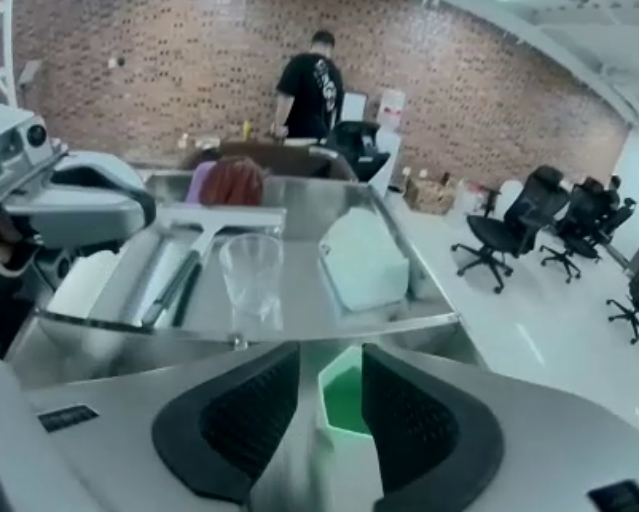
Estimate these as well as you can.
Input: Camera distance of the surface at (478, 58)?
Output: Maybe 92.3 in.
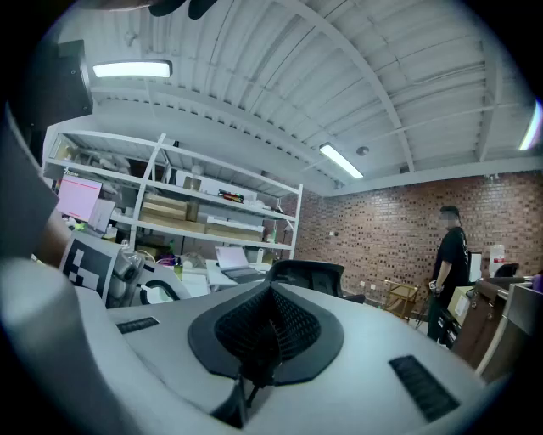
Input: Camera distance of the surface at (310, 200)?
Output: Maybe 204.7 in.
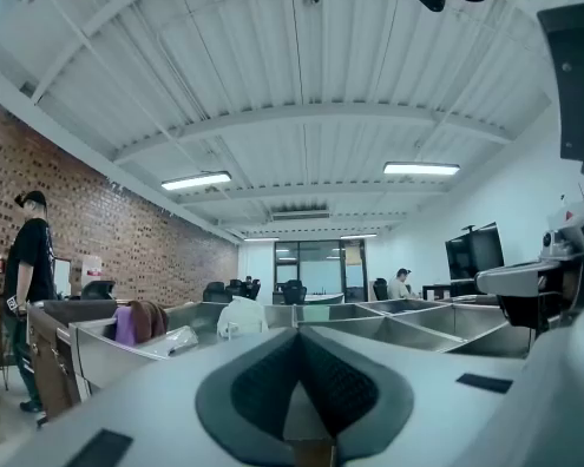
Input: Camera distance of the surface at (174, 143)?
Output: Maybe 86.4 in.
